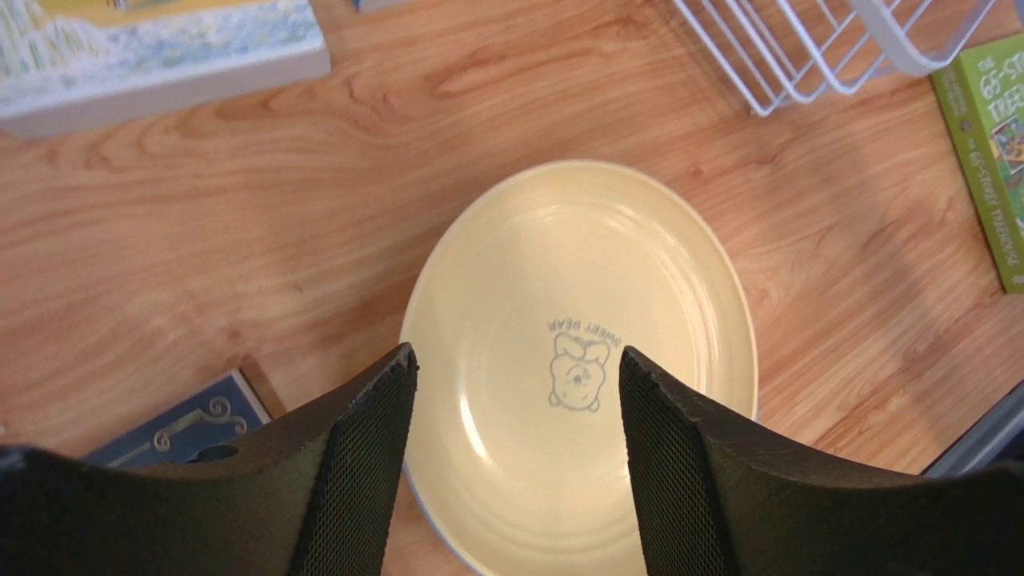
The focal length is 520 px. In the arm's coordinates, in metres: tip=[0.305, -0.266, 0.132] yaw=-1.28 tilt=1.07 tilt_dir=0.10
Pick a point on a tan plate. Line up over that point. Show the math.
Tan plate: pixel (578, 269)
Spot straight below the gripper: (447, 366)
Error right in the image ≈ 0.068 m
Error up in the image ≈ 0.053 m
Image right, in the arm's axes = (cos(yaw), sin(yaw)) = (cos(-1.28), sin(-1.28)) = (0.287, -0.958)
Image up, in the arm's axes = (-sin(yaw), cos(yaw)) = (0.958, 0.287)
Move = error right × image right + error up × image up = 0.068 × (0.287, -0.958) + 0.053 × (0.958, 0.287) = (0.070, -0.050) m
Goal = tip + move = (0.305, -0.266) + (0.070, -0.050) = (0.375, -0.316) m
Distance to move = √(0.070² + (-0.050)²) = 0.086 m
Lined up to begin with (within 0.02 m)? 0.086 ≥ 0.02, so no
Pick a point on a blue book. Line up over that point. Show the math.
Blue book: pixel (222, 413)
Spot straight below the gripper: (447, 366)
Error right in the image ≈ -0.091 m
Error up in the image ≈ -0.020 m
Image right, in the arm's axes = (cos(yaw), sin(yaw)) = (cos(-1.28), sin(-1.28)) = (0.287, -0.958)
Image up, in the arm's axes = (-sin(yaw), cos(yaw)) = (0.958, 0.287)
Move = error right × image right + error up × image up = -0.091 × (0.287, -0.958) + (-0.020) × (0.958, 0.287) = (-0.045, 0.081) m
Goal = tip + move = (0.305, -0.266) + (-0.045, 0.081) = (0.260, -0.185) m
Distance to move = √((-0.045)² + 0.081²) = 0.093 m
Lined up to begin with (within 0.02 m)? 0.093 ≥ 0.02, so no
